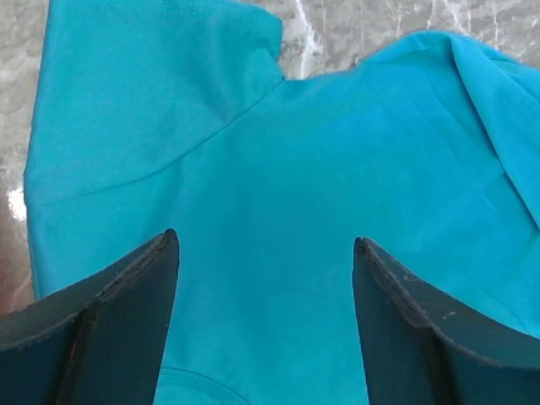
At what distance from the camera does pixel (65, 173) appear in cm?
around 29.6 cm
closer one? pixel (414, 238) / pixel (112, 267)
pixel (112, 267)
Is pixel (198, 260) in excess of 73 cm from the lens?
nope
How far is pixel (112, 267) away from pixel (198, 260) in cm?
around 20.0 cm
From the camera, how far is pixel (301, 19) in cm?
around 33.3 cm
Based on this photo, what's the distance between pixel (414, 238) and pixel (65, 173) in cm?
around 23.8 cm
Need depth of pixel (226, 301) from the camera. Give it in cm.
around 32.0 cm
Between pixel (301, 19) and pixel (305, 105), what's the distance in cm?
around 6.1 cm
